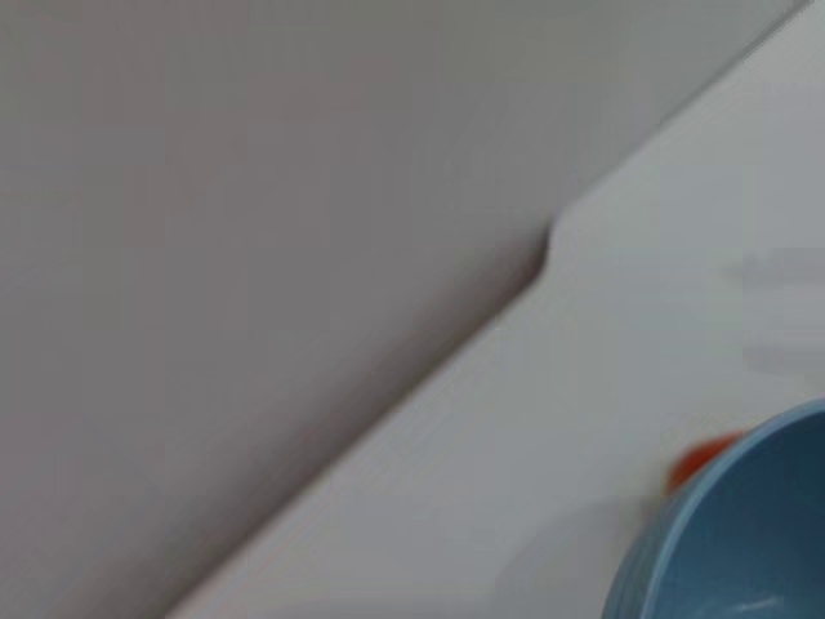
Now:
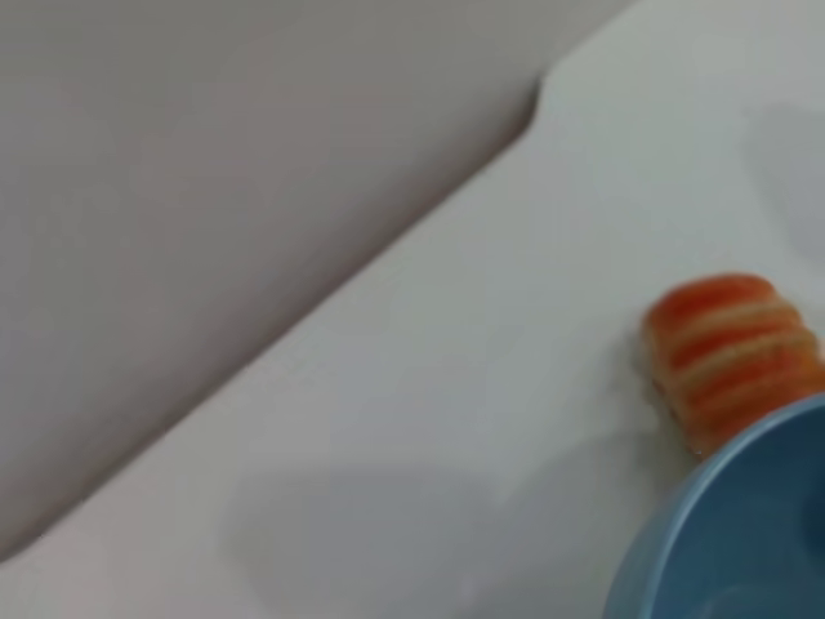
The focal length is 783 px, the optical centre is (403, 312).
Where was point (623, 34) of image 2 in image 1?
[627, 183]
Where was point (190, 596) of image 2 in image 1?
out of view
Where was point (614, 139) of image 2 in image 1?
[623, 283]
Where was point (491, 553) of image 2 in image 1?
out of view
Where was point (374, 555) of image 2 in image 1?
out of view
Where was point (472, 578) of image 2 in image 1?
out of view
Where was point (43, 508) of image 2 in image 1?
out of view
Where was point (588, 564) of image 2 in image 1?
out of view
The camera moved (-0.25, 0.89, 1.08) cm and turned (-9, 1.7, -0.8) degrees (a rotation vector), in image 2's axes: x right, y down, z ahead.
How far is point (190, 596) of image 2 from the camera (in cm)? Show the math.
Same point in image 1: out of view, so can't triangulate
Estimated depth ≈ 29.1 cm
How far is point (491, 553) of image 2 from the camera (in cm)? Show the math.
Same point in image 1: out of view, so can't triangulate
Estimated depth ≈ 28.9 cm
